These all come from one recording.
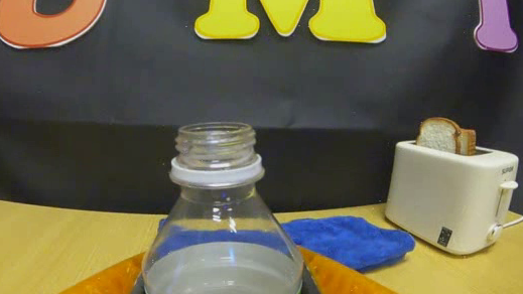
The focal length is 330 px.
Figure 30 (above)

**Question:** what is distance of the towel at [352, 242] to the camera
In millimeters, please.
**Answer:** 372 millimeters.

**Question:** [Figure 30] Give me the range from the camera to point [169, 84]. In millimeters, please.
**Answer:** 469 millimeters.

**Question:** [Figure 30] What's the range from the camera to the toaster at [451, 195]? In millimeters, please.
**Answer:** 379 millimeters.

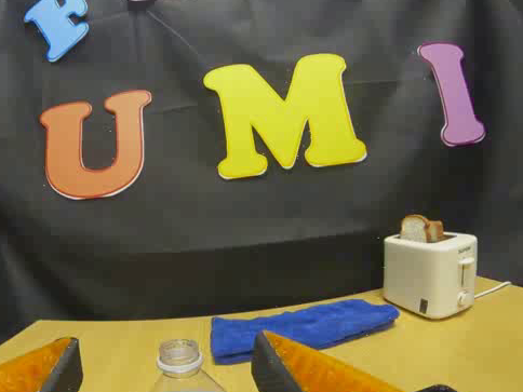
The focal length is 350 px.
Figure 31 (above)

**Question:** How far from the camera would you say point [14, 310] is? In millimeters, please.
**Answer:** 671 millimeters.

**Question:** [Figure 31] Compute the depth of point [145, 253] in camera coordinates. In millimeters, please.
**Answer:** 693 millimeters.

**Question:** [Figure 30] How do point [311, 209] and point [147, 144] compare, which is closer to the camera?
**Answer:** Point [147, 144].

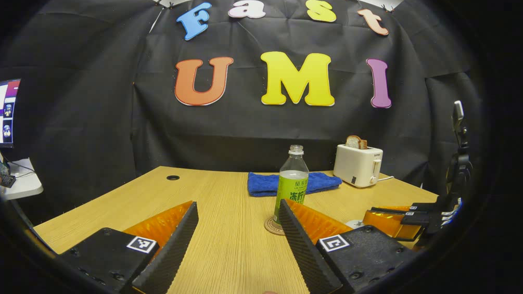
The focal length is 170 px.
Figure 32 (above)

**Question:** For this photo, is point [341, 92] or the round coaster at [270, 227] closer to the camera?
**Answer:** The round coaster at [270, 227].

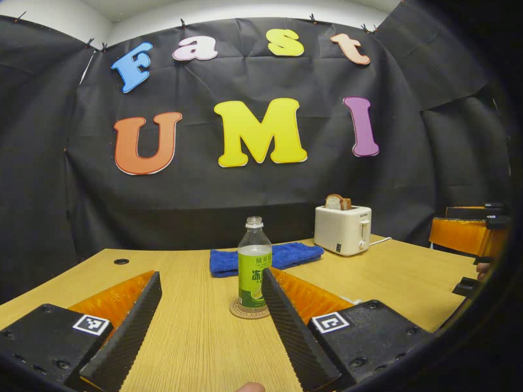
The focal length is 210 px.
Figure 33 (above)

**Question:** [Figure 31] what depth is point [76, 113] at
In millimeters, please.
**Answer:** 731 millimeters.

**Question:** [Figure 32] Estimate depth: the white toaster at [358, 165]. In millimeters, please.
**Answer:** 529 millimeters.

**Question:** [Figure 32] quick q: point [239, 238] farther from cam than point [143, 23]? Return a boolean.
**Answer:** False

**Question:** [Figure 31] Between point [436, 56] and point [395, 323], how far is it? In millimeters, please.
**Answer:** 703 millimeters.

